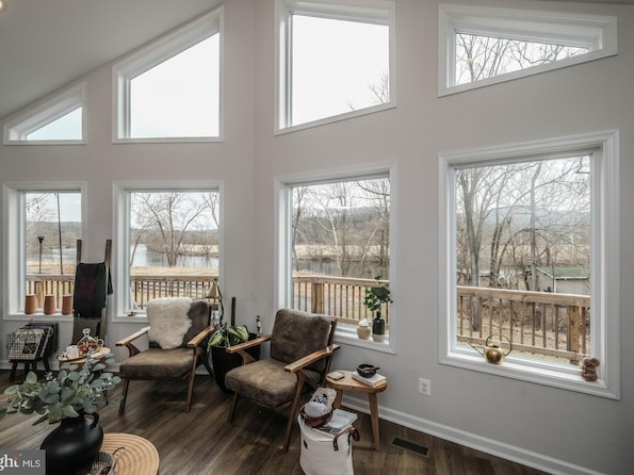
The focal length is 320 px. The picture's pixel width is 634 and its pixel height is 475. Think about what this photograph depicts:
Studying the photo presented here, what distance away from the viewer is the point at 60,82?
3.57m

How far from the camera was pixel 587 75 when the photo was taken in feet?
6.61

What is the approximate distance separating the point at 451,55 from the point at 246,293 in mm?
2914

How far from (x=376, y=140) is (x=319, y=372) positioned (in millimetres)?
2033

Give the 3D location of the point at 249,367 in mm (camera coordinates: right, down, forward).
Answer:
(-568, 1099, 2648)

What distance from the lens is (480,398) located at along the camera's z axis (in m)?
2.31

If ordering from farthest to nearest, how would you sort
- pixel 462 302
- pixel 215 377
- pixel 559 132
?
1. pixel 215 377
2. pixel 462 302
3. pixel 559 132

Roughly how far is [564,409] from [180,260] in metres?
3.67

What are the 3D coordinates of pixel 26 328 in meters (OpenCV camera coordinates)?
(-3.20, 1.00, 3.39)

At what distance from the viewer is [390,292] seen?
2.76 m

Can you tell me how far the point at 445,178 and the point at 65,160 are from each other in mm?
4104

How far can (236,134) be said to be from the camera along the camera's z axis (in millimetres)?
3491

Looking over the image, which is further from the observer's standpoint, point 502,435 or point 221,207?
point 221,207

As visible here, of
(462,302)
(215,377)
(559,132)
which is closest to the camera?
(559,132)

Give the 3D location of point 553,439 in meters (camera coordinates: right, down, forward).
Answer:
(1.53, 1.31, 2.09)

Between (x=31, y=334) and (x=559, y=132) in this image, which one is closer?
(x=559, y=132)

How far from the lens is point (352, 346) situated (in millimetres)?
2890

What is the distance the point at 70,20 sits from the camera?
2940 millimetres

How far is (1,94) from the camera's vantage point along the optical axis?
3.37m

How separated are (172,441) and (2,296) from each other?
301 centimetres

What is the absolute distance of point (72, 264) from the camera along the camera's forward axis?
3.73m

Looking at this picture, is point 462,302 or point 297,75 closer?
point 462,302

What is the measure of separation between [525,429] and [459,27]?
3011 millimetres
